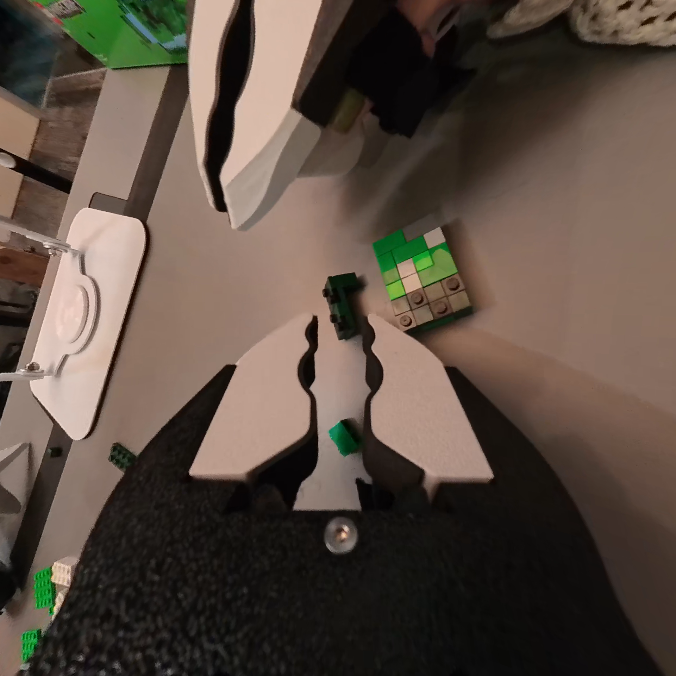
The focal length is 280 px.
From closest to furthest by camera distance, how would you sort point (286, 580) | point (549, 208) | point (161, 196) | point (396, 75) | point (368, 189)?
point (286, 580) < point (396, 75) < point (549, 208) < point (368, 189) < point (161, 196)

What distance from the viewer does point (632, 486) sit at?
0.103m

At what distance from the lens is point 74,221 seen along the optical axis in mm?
335

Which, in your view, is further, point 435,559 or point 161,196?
point 161,196

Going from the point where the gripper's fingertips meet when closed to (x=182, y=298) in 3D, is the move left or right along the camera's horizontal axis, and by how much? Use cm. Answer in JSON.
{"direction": "left", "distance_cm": 12.9}

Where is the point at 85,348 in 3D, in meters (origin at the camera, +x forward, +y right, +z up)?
(0.289, -0.257, -0.011)

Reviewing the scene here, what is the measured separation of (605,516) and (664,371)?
5.8cm

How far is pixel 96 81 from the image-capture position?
1.995m

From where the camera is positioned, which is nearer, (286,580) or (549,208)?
(286,580)

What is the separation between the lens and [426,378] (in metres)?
0.090

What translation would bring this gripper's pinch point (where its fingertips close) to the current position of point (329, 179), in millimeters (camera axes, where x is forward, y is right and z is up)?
(37, -6, 92)

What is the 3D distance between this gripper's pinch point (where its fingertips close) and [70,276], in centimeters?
35.0

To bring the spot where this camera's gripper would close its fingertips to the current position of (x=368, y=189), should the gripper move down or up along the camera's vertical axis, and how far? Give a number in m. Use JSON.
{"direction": "up", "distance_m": 0.078}

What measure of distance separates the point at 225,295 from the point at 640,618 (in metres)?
0.256

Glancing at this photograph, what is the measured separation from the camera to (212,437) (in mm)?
71

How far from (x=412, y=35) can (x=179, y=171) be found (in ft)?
0.788

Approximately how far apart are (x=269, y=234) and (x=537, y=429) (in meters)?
0.189

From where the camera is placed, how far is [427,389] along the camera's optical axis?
3.36 inches

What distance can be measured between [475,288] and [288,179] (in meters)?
0.096

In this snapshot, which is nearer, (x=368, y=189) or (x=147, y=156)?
(x=368, y=189)

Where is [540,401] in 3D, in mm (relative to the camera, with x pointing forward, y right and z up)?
(119, 85, -27)

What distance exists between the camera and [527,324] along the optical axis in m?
0.124

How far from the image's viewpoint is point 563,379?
11.6 centimetres

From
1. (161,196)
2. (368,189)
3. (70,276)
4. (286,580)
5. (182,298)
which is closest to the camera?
(286,580)

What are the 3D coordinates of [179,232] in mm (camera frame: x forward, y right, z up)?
(246, -138, 92)

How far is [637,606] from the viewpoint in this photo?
10.0 centimetres

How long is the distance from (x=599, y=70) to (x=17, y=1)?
13.105 ft
